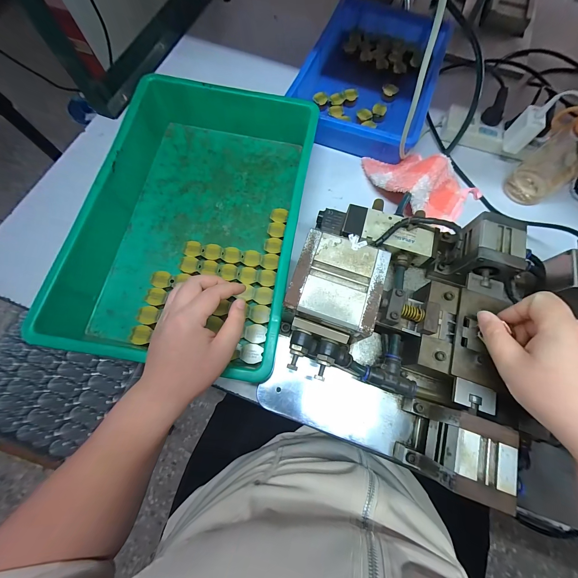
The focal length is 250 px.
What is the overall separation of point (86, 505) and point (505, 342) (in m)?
0.395

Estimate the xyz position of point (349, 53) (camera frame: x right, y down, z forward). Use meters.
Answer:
(0.133, -0.519, 0.550)

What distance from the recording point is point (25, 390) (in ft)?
1.597

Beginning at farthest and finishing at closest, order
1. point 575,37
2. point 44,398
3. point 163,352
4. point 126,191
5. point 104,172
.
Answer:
point 575,37, point 44,398, point 126,191, point 104,172, point 163,352

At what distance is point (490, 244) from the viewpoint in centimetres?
28.6

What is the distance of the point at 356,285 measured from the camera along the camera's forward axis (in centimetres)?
25.4

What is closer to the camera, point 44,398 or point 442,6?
point 442,6

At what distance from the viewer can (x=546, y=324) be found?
0.676ft

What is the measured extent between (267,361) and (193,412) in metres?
0.833

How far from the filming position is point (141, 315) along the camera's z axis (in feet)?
1.130

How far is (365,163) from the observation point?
18.40 inches

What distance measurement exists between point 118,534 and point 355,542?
22.8 cm

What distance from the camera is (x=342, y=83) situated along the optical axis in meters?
0.540

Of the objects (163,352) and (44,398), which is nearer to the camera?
(163,352)

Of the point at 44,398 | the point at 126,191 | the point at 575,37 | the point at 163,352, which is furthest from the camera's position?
the point at 575,37

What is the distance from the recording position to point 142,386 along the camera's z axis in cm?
23.3

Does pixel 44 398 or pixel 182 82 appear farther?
pixel 44 398

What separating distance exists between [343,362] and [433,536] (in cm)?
19.1

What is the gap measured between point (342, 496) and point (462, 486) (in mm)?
108

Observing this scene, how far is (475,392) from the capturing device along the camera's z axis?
0.254m

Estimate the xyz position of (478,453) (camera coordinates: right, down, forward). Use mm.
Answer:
(165, 144, 218)

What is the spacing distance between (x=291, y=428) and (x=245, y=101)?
1.767 feet

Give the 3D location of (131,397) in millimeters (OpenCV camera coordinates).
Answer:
(-148, 101, 234)
